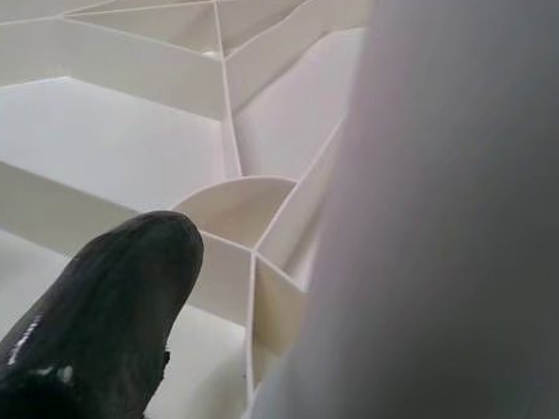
(1) How much further away from here is point (250, 305) than the thick white leg @ (498, 194)? (in millimeters) Number only.
Solution: 70
(2) Which of point (73, 199) and point (142, 385) is at the front, depth-wise?
Solution: point (142, 385)
(3) In this picture, how far from the camera is point (477, 49)? (in millimeters) Number only.
Solution: 42
(4) Is point (53, 318) at less than 200 mm from the camera?
Solution: yes
(5) distance camera point (73, 48)
(in millimeters) Number only.
Solution: 222
(6) So how far away from us is point (62, 319) in this picture? (in millimeters) Number only.
Solution: 63
(7) how far point (250, 305) from the thick white leg @ (498, 194)
(in millimeters) Number only.
Solution: 78
(8) Straight-line distance, point (477, 49) to point (53, 318)? (in millimeters) Number only.
Solution: 56
